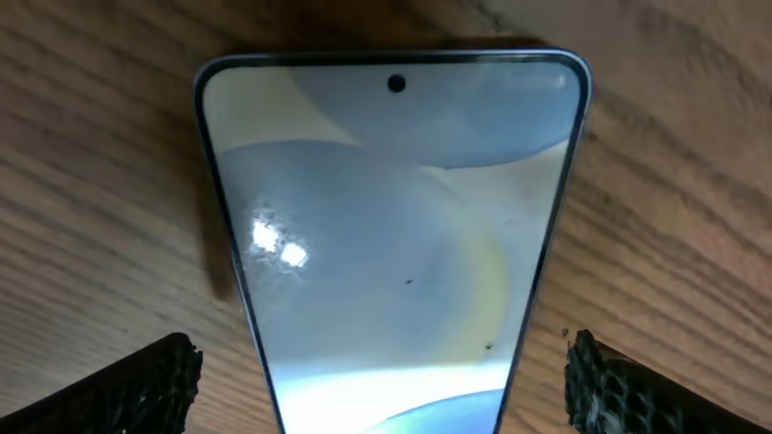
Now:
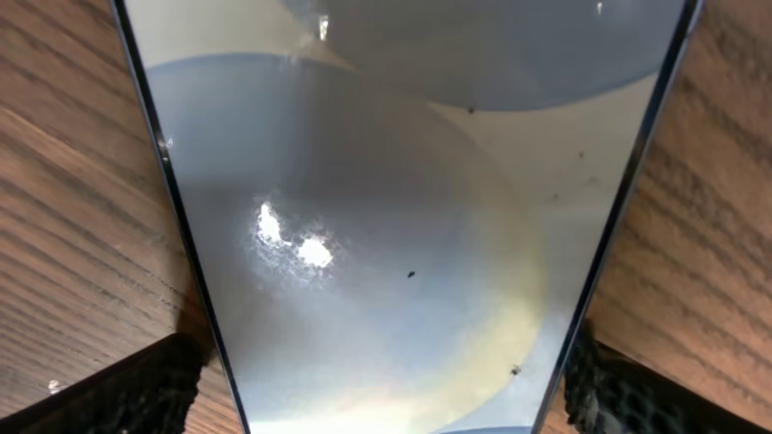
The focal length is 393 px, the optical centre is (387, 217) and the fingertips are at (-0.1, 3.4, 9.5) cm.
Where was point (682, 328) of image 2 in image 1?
[611, 302]
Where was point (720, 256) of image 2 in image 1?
[630, 247]
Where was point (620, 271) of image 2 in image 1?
[562, 264]
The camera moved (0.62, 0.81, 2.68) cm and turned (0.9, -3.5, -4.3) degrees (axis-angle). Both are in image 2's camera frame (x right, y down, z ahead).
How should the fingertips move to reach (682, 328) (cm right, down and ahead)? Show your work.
Same point in image 1: (611, 302)
Lens distortion: small
Without the rotation = (611, 302) rotated by (-0.9, 3.5, 4.3) degrees = (637, 330)
Parallax in x = 637 - 682 = -45 px
Pixels from centre = 637 - 387 = 250 px
Depth = (focal length * move right - pixels from centre * move ahead) / parallax = (393 * 0.62 - 250 * 2.68) / (-45) = (243.66 - 670) / (-45) = -426.34 / (-45) = 9.5 cm
Right of the camera = (x - centre x) * depth / focal length = (682 - 387) * 9.5 / 393 = 7.1 cm
Down from the camera = (y - centre y) * depth / focal length = (328 - 217) * 9.5 / 393 = 2.7 cm
From the fingertips = (right, down, depth) - fingertips = (7.1, 2.7, 9.5) - (-0.1, 3.4, 9.5) = (7.2, -0.7, 0.0) cm
Between the fingers? no
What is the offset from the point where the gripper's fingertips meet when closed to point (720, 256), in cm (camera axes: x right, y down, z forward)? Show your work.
Same point in image 1: (630, 247)
Lens distortion: small
Without the rotation = (630, 247) rotated by (-0.9, 3.5, 4.3) degrees = (662, 274)
Parallax in x = 662 - 720 = -58 px
Pixels from centre = 662 - 387 = 275 px
Depth = (focal length * move right - pixels from centre * move ahead) / parallax = (393 * 0.62 - 275 * 2.68) / (-58) = (243.66 - 737) / (-58) = -493.34 / (-58) = 8.5 cm
Right of the camera = (x - centre x) * depth / focal length = (720 - 387) * 8.5 / 393 = 7.2 cm
Down from the camera = (y - centre y) * depth / focal length = (256 - 217) * 8.5 / 393 = 0.8 cm
From the fingertips = (right, down, depth) - fingertips = (7.2, 0.8, 8.5) - (-0.1, 3.4, 9.5) = (7.3, -2.6, -1.0) cm
Between the fingers? no
